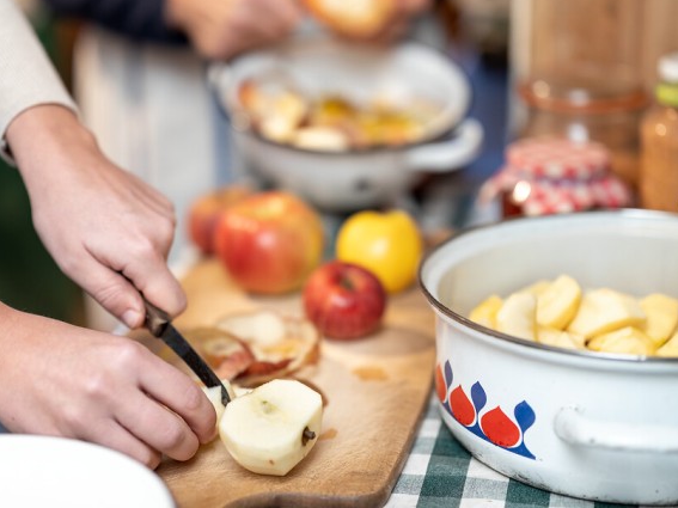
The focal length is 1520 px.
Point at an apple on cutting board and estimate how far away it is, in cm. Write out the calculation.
Position in the image: (269, 424)
Opposite edges: (219, 426), (321, 423)
Apparent span = √((321 − 219)² + (426 − 423)²) = 102 px
Actual span ≈ 6.3 cm
Distance from the camera = focal length × actual span ÷ apparent span = 1520 × 6.3 ÷ 102 = 93.9 cm
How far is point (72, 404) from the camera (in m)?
0.896
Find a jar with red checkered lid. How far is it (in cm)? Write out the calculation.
Position in the image: (555, 178)
Opposite edges: (483, 184), (622, 181)
Apparent span = √((622 − 483)² + (184 − 181)²) = 139 px
Actual span ≈ 11.0 cm
Distance from the camera = focal length × actual span ÷ apparent span = 1520 × 11.0 ÷ 139 = 120.3 cm
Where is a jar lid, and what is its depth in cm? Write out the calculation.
Position in the image: (582, 96)
Opposite edges: (518, 92), (647, 98)
Apparent span = √((647 − 518)² + (98 − 92)²) = 129 px
Actual span ≈ 10.8 cm
Distance from the camera = focal length × actual span ÷ apparent span = 1520 × 10.8 ÷ 129 = 127.3 cm
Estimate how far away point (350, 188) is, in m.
1.355
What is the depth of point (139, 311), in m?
0.990
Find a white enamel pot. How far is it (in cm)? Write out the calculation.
Position in the image: (361, 89)
Opposite edges: (223, 108), (481, 127)
Apparent span = √((481 − 223)² + (127 − 108)²) = 259 px
Actual span ≈ 23.7 cm
Distance from the camera = focal length × actual span ÷ apparent span = 1520 × 23.7 ÷ 259 = 139.1 cm
